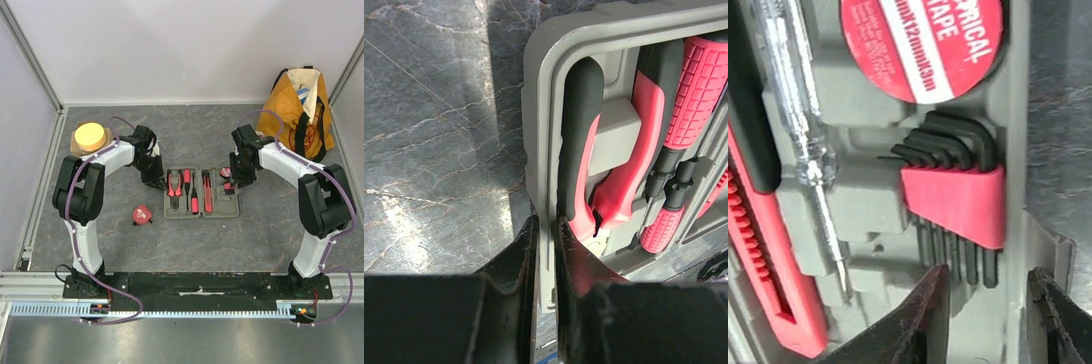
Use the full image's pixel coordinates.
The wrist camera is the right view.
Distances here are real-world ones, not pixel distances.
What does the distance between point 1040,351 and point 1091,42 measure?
3.54 inches

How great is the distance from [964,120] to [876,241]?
0.063m

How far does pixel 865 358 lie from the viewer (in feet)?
0.269

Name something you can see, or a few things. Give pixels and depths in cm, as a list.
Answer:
- red tape roll (924, 12): 13.1 cm

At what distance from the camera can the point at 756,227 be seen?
200 millimetres

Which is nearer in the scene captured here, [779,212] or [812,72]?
[812,72]

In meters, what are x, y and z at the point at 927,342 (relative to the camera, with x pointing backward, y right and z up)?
(-0.092, 0.003, -0.030)

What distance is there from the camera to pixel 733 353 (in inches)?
9.33

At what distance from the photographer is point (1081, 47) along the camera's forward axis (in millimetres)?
140

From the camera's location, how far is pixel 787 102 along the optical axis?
153 millimetres

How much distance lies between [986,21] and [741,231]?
0.402 ft

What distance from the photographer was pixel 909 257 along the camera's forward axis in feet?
0.608

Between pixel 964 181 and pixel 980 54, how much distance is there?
0.038 meters

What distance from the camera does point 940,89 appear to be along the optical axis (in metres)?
0.139

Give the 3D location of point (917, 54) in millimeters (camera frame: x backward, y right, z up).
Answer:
(-136, 3, 34)

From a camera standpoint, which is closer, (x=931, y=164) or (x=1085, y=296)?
(x=931, y=164)

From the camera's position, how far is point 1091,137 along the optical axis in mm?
153

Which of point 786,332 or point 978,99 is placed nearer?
point 978,99
